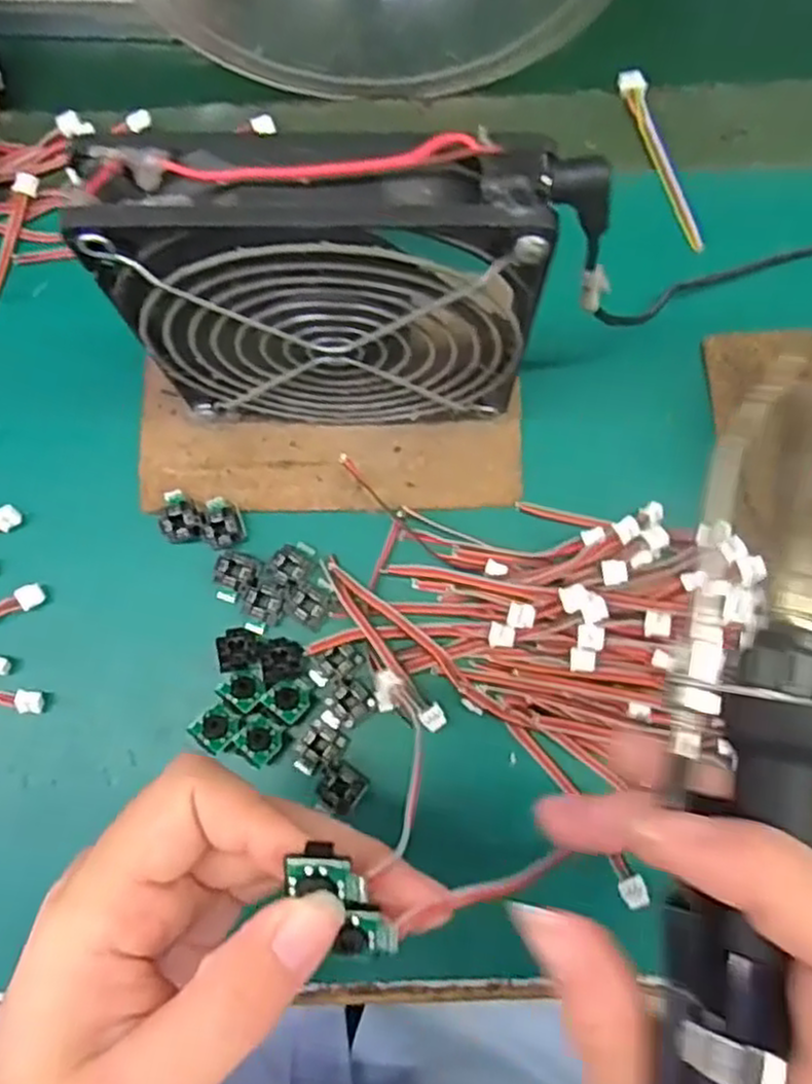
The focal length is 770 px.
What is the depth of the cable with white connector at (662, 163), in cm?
31.8
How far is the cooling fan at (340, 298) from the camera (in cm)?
23.5
